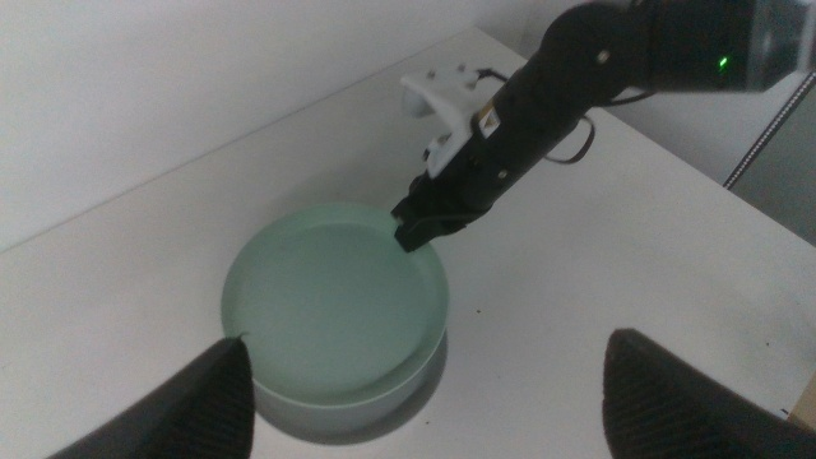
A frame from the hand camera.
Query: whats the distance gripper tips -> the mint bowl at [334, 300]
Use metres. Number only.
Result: 0.386
